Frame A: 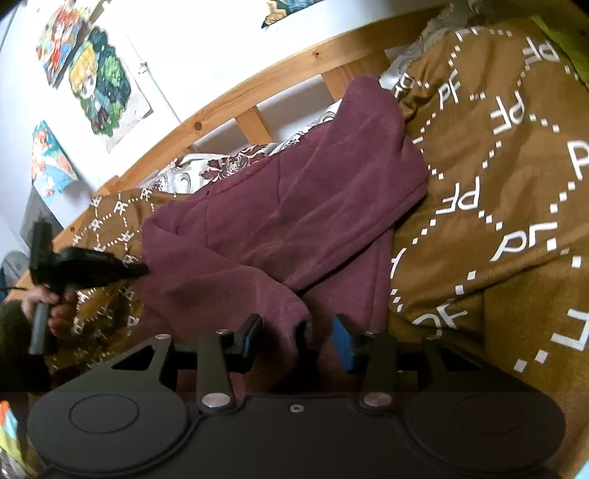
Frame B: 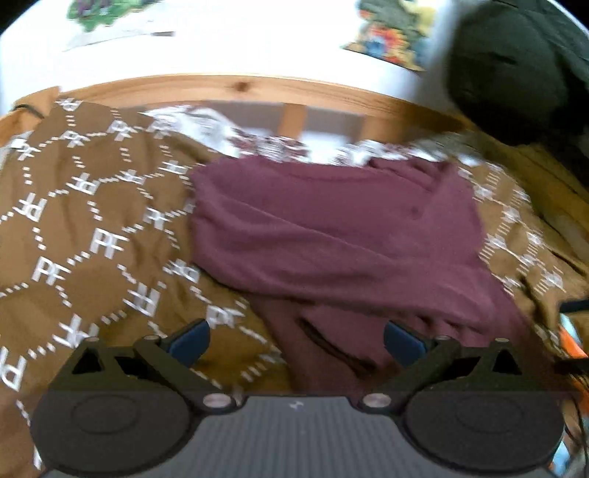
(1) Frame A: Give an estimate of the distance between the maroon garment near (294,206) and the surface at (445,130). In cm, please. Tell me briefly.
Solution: Straight line: 15.4 centimeters.
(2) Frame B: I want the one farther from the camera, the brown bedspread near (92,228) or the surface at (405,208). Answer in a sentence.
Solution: The surface at (405,208) is more distant.
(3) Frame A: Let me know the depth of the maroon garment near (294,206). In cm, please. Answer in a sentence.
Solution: It's roughly 26.1 centimeters from the lens.
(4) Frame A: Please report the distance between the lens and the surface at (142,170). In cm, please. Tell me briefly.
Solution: Roughly 61.0 centimeters.
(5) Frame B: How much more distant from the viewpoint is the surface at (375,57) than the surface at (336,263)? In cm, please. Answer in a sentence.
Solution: It's 19.7 centimeters farther away.
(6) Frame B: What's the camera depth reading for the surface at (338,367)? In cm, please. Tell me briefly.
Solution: About 21.3 centimeters from the camera.
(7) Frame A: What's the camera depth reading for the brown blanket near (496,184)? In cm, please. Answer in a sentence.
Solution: Its depth is about 13.0 centimeters.
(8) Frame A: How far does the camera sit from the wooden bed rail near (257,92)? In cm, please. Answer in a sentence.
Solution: It's roughly 43.8 centimeters from the lens.
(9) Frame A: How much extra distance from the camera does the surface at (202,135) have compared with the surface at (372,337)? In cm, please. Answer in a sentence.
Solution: The surface at (202,135) sits 42.5 centimeters further back.
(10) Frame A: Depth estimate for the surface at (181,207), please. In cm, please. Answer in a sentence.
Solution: The depth is 41.3 centimeters.
